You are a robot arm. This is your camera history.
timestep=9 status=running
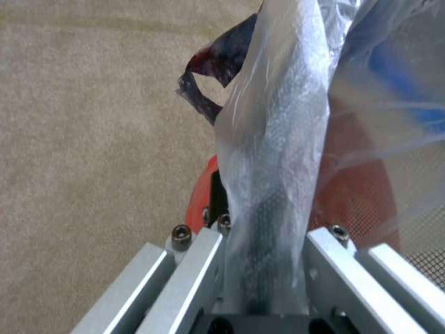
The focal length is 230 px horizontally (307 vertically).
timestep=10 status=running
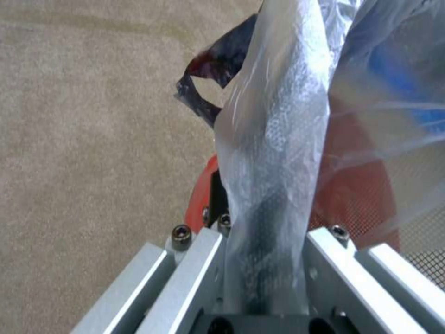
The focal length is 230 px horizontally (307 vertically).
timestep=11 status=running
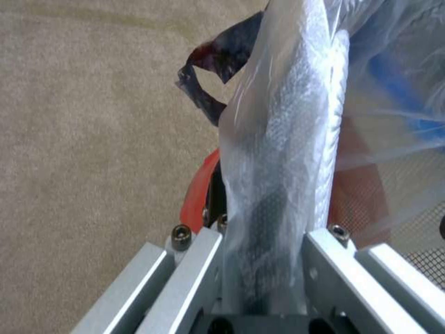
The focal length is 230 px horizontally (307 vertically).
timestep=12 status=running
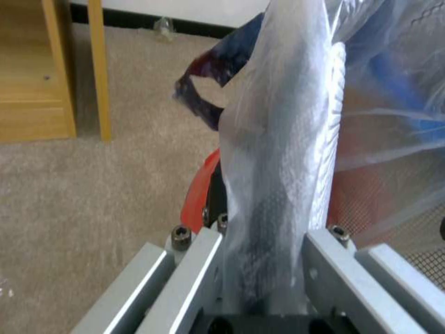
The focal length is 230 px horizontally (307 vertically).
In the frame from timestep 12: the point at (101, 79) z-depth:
20in.
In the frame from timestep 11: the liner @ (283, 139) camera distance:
3in.
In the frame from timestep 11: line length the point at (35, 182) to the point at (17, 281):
5in.
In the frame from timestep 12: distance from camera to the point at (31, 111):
20in.
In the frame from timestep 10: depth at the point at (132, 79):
24in.
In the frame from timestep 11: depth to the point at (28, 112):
18in.
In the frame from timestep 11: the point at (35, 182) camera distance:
16in.
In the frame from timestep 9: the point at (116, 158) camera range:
19in.
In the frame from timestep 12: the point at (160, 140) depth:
27in.
